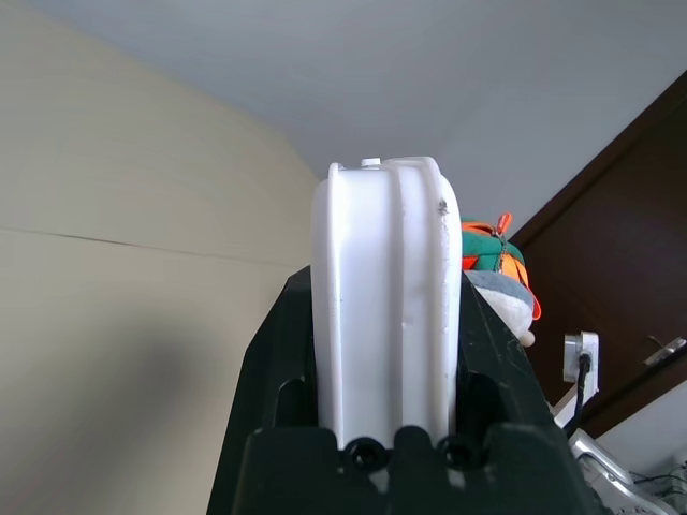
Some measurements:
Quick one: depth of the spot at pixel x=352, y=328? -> 7.9 cm
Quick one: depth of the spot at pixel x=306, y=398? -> 7.9 cm
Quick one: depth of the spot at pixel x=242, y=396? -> 7.4 cm
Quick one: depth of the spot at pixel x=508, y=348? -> 8.2 cm
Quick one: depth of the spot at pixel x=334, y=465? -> 6.1 cm
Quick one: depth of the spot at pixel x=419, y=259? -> 7.8 cm
